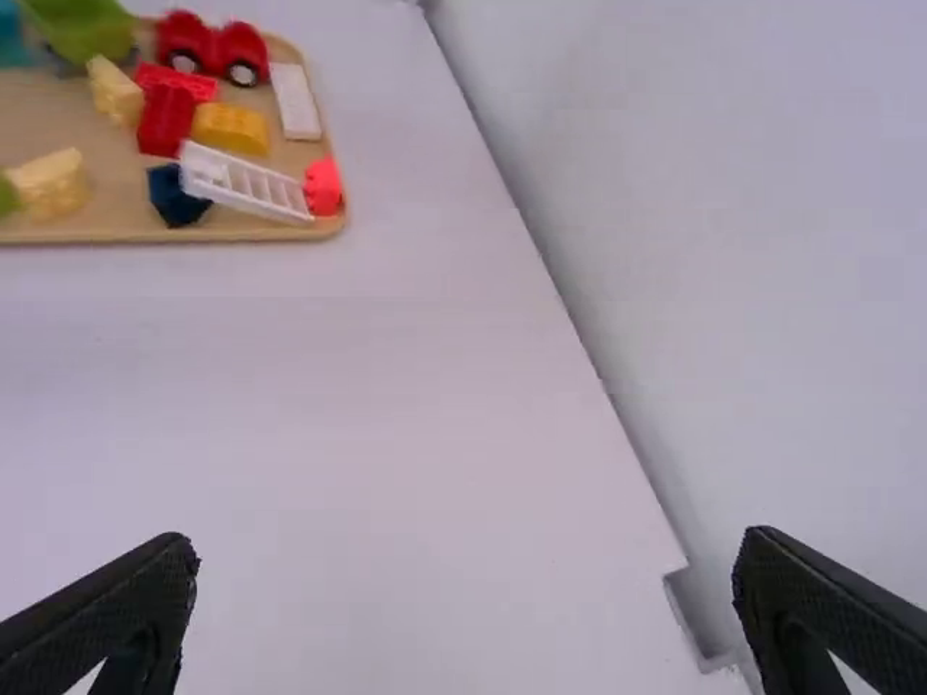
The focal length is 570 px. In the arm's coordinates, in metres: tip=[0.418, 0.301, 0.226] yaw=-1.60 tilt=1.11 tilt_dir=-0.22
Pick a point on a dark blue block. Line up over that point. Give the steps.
Dark blue block: at (178, 209)
Spot straight below the gripper: (302, 694)
Error right in the image: about -0.137 m
Error up in the image: about 0.294 m
Image right, in the arm's axes = (cos(yaw), sin(yaw)) = (cos(-1.60), sin(-1.60)) = (-0.029, -1.000)
Image up, in the arm's axes = (-sin(yaw), cos(yaw)) = (1.000, -0.029)
Move = error right * image right + error up * image up = -0.137 * (-0.029, -1.000) + 0.294 * (1.000, -0.029) = (0.298, 0.128) m
New position = tip + move = (0.418, 0.301) + (0.298, 0.128) = (0.716, 0.429) m
Length of the move = sqrt(0.298^2 + 0.128^2) = 0.324 m
Lined up before moving (within 0.02 m)? 0.324 >= 0.02, so no
